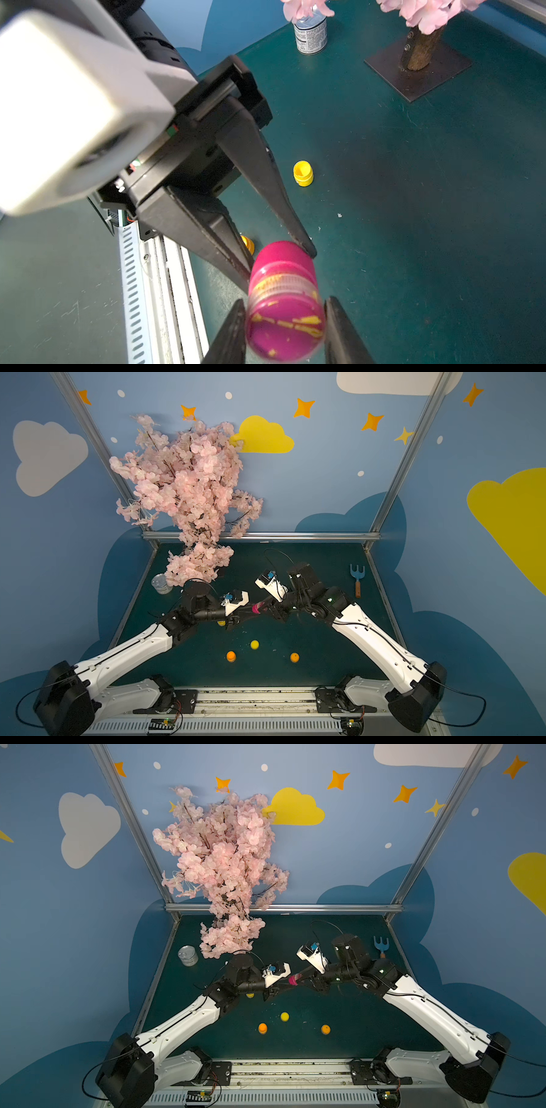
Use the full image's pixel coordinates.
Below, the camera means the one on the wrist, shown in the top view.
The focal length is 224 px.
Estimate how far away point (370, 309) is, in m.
0.309
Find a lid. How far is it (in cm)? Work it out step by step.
Position in the image: (286, 325)
Edge pixels: (247, 318), (325, 318)
Apparent span = 325 - 247 = 78 px
Real span ≈ 2.9 cm
Distance = focal length * real span / apparent span = 224 * 2.9 / 78 = 8.3 cm
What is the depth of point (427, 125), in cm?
39.9
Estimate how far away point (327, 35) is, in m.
0.554
